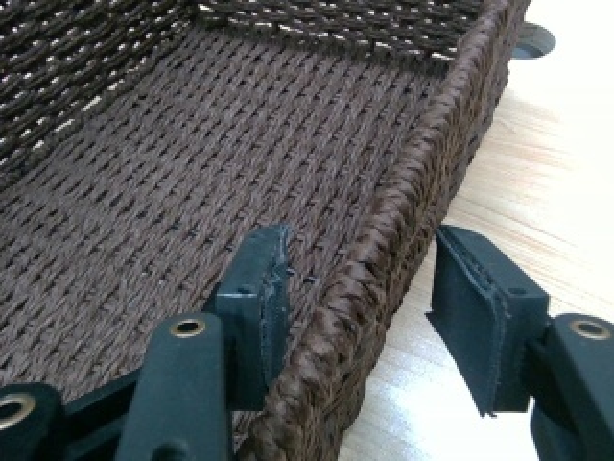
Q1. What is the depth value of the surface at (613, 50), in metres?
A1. 0.282 m.

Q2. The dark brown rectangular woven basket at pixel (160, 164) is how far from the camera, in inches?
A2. 10.1 in.

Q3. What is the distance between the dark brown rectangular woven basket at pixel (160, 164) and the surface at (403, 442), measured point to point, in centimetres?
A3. 20.0 cm.

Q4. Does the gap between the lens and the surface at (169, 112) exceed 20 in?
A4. No.

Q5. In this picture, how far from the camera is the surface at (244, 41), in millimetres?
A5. 306 mm.

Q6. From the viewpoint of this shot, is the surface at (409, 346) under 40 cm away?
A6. Yes.

